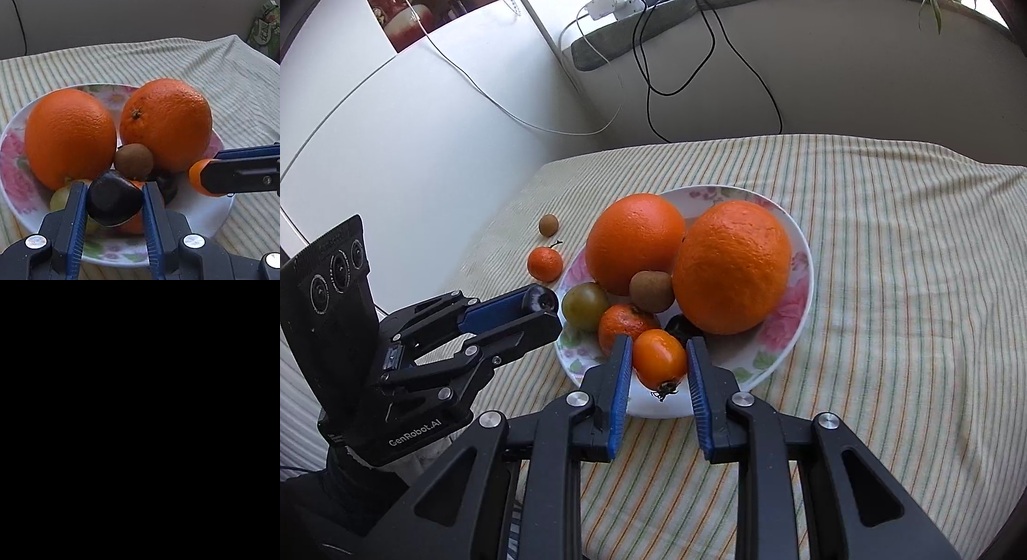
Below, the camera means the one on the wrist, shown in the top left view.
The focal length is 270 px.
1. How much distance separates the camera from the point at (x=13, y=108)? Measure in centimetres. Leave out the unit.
24.6
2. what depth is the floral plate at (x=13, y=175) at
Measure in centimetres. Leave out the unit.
16.3
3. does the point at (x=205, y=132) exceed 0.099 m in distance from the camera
Yes
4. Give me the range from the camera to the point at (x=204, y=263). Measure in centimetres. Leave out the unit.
7.1
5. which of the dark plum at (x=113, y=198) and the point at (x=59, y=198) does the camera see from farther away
point at (x=59, y=198)
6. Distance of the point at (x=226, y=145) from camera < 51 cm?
Yes
